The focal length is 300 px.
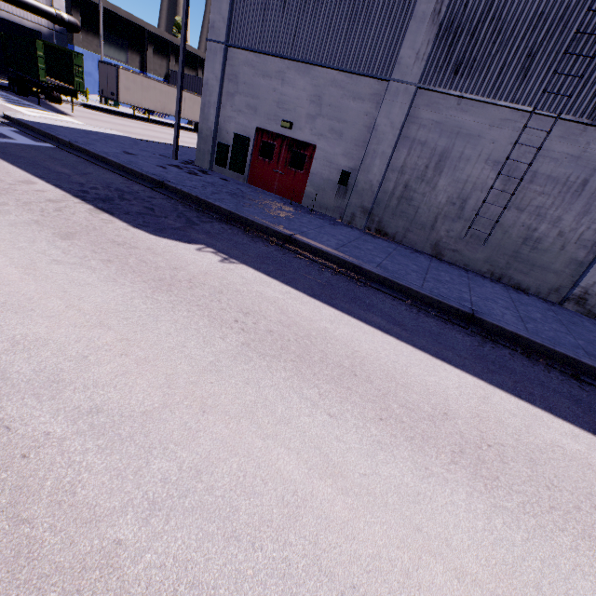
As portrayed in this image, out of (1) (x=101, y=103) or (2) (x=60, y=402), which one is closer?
(2) (x=60, y=402)

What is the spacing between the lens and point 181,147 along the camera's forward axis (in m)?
18.8

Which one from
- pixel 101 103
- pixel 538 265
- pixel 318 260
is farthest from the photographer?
pixel 101 103

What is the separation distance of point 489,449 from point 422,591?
2.07m

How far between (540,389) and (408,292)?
3174 millimetres

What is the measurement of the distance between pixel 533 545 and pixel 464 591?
1.02 meters

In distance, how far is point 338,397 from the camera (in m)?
3.77

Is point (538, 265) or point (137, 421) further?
point (538, 265)

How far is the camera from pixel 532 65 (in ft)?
28.0

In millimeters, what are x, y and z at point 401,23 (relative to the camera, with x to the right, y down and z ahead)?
(3324, -8779, 9539)

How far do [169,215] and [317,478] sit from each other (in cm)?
743

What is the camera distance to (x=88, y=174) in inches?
364

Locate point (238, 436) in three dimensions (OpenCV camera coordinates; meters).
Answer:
(-0.58, 1.36, 2.93)

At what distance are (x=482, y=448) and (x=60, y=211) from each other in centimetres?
861

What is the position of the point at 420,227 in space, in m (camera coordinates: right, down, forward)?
(4.57, -2.62, 11.12)

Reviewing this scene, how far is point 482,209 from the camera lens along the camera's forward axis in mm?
10094

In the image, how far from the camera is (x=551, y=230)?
9.45 metres

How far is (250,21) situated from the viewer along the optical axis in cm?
1157

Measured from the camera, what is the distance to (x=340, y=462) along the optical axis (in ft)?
9.77

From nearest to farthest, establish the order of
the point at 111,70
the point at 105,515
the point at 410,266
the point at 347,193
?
the point at 105,515, the point at 410,266, the point at 347,193, the point at 111,70

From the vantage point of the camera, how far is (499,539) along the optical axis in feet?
8.96

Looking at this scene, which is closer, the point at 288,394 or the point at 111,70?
the point at 288,394

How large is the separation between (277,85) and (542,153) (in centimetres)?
962
